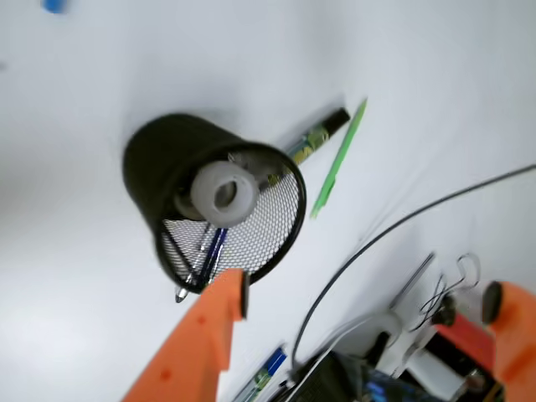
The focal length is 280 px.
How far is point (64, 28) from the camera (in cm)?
15.8
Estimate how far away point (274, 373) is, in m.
0.43
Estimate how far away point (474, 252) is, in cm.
81.6
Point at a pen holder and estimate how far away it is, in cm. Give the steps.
Location: (168, 151)
Opposite edges: (149, 226), (292, 161)
Size in pixels = sqrt((292 - 149)^2 + (226 - 161)^2) = 157 px
True size: about 8.1 cm
Distance from the camera = focal length * true size / size in pixels = 280 * 8.1 / 157 = 14.4 cm
